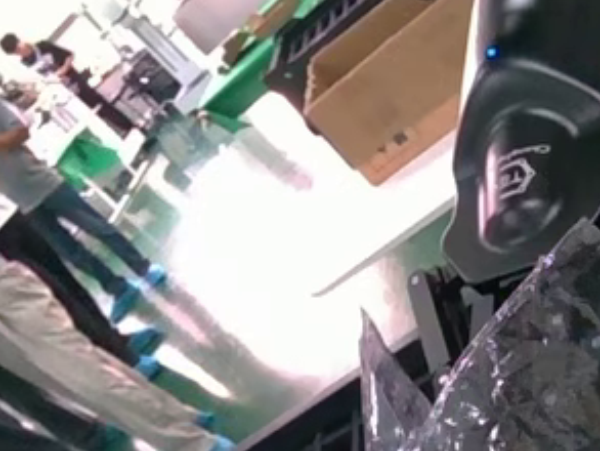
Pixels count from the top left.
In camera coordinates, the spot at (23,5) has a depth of 7.447 metres.
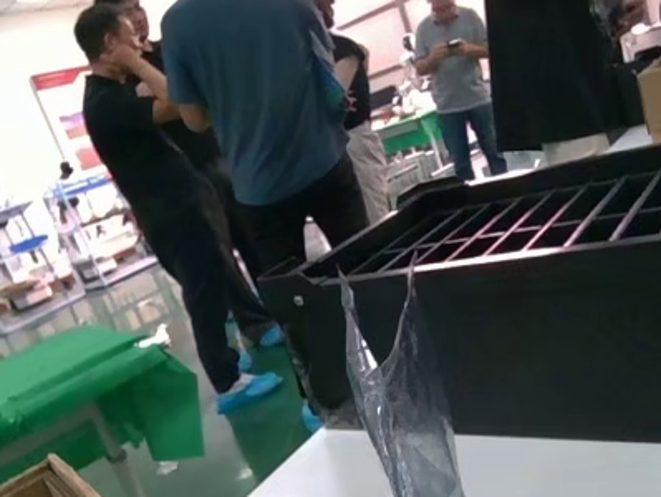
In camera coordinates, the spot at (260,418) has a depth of 2.491 metres.
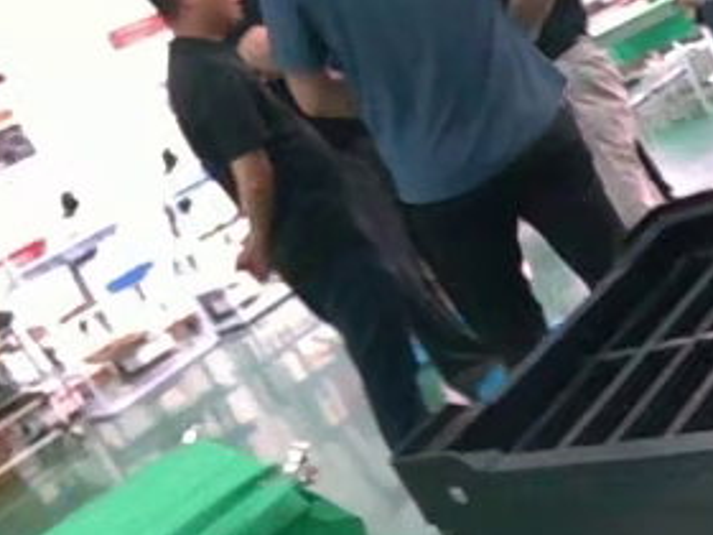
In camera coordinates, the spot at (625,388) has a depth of 0.588 metres.
